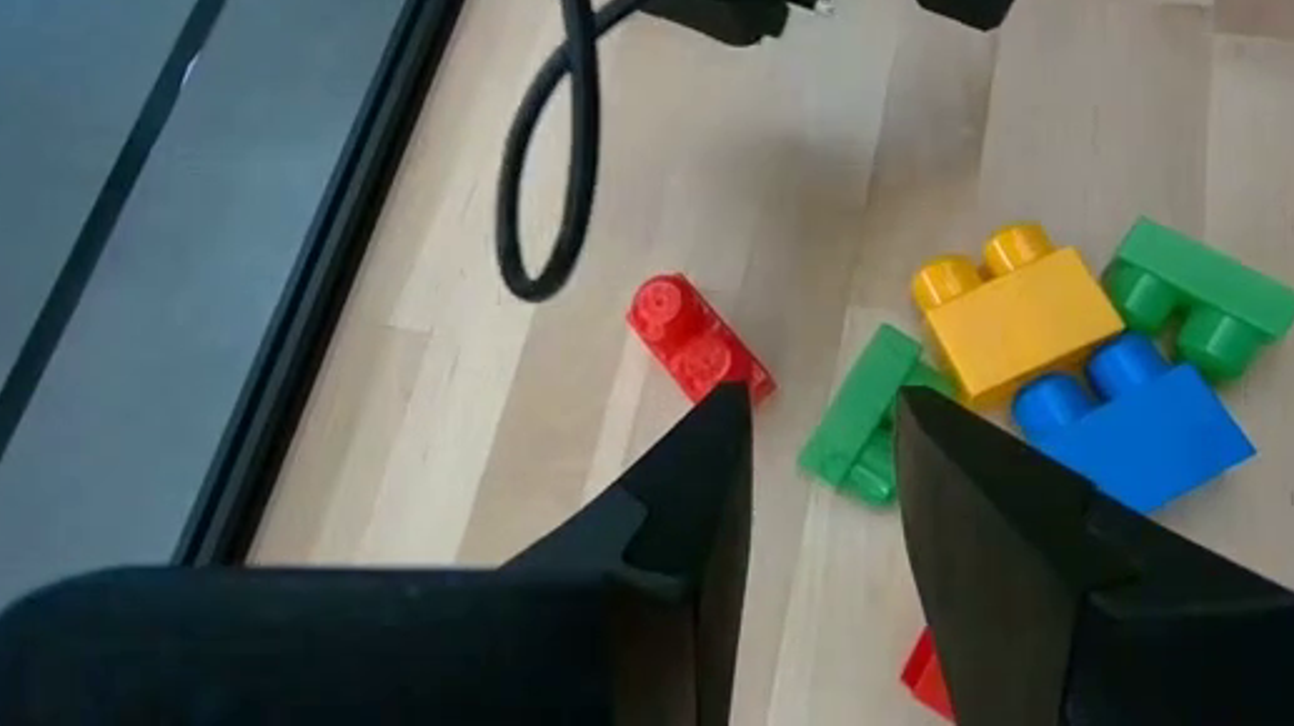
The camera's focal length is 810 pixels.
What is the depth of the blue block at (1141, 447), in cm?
27.8
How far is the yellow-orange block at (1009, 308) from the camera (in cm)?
31.4
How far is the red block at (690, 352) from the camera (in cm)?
32.2
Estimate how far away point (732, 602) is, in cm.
8.4
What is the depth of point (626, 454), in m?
0.347
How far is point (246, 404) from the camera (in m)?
0.368
